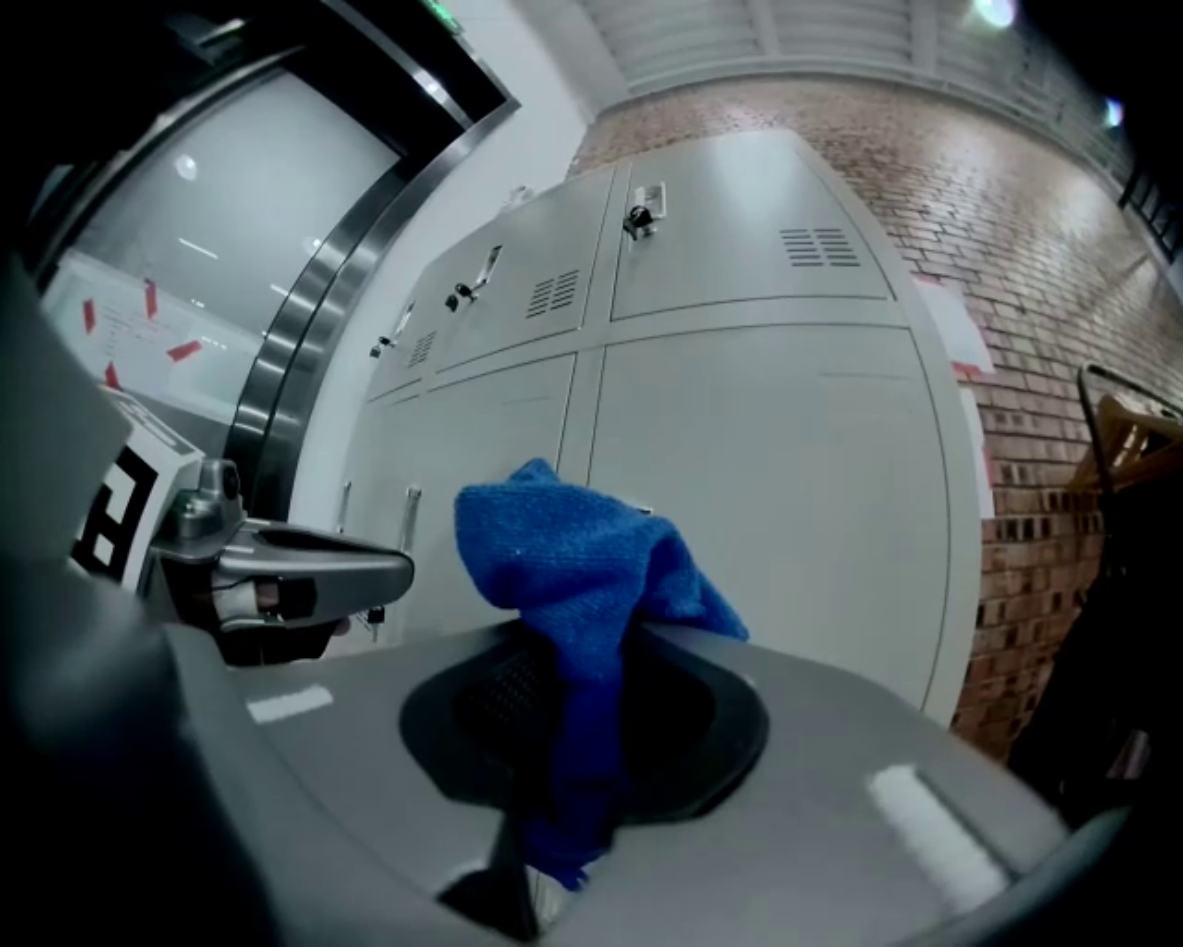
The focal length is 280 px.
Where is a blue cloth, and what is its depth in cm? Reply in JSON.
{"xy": [573, 557], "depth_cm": 7.6}
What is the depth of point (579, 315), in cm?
27.5
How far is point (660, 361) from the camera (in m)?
0.218
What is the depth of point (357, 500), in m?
0.425
